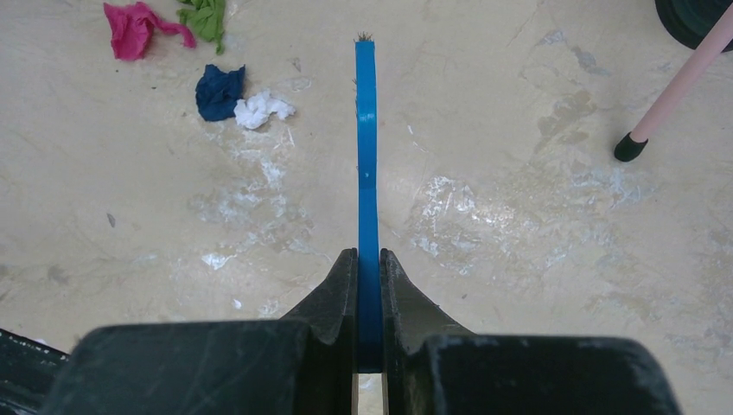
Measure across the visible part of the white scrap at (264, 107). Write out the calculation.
Physical size ≈ 4.7 cm
Endpoints: (235, 117), (283, 101)
Size in pixels = √((283 - 235)² + (117 - 101)²) = 51 px
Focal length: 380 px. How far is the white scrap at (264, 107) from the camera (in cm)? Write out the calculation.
Distance = focal length · physical size / size in pixels = 380 · 4.7 / 51 = 35.0 cm
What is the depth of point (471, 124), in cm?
35.4
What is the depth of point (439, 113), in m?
0.35
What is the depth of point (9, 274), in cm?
36.9
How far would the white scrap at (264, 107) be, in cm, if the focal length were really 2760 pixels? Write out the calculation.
Distance = focal length · physical size / size in pixels = 2760 · 4.7 / 51 = 254.4 cm
